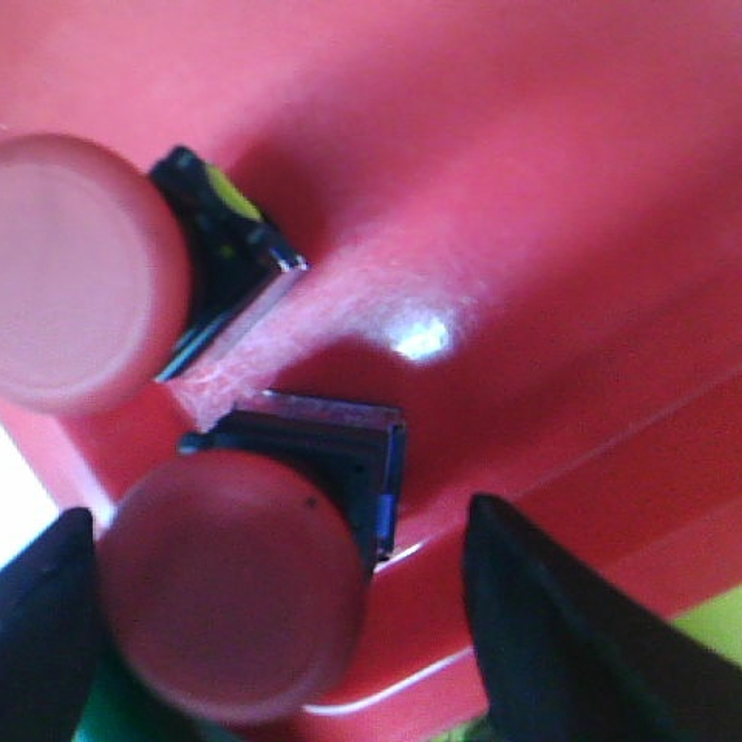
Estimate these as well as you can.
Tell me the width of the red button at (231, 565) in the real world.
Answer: 3.6 cm
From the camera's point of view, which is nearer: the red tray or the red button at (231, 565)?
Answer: the red button
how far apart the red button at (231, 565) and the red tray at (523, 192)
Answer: 9.9 cm
